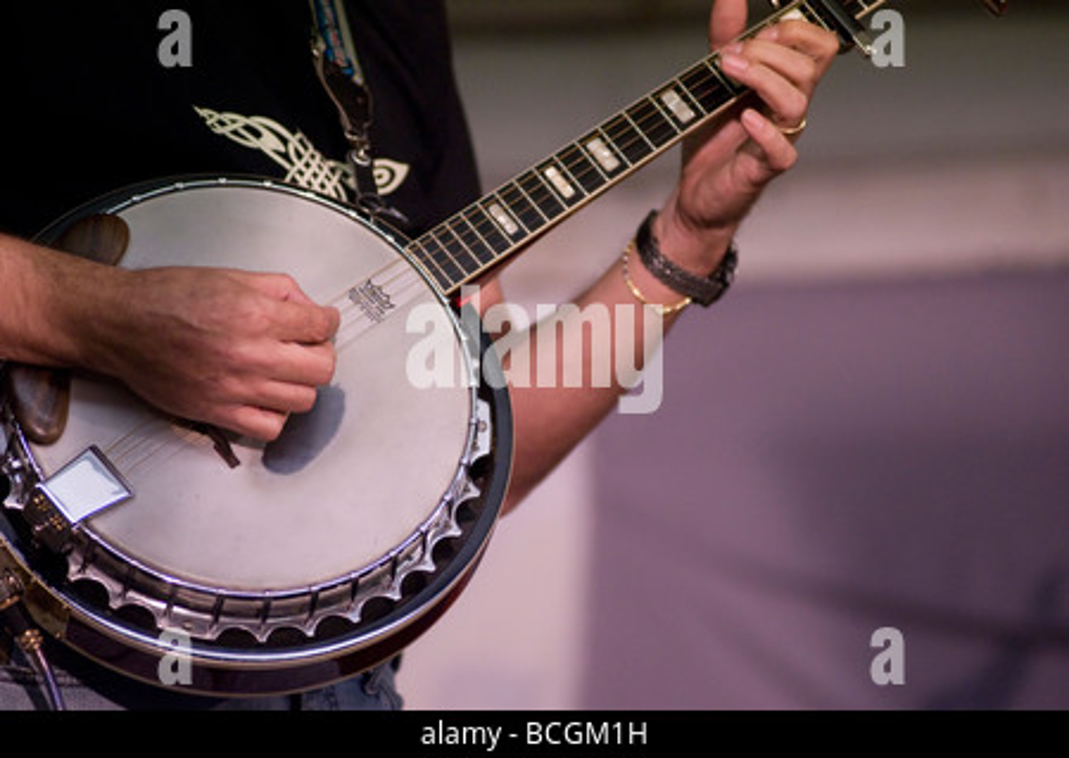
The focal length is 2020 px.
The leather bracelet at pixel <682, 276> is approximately 0.07 metres in width.
